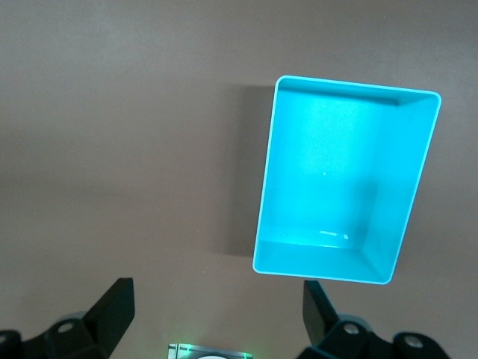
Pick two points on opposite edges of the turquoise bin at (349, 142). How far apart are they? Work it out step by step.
Real size ≈ 25.0 cm
Edges: (265, 172), (416, 191)
Size in the image = √((416 − 265)² + (191 − 172)²) = 152 px
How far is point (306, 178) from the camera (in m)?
0.551
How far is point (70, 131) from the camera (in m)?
0.535
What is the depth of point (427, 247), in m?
0.587
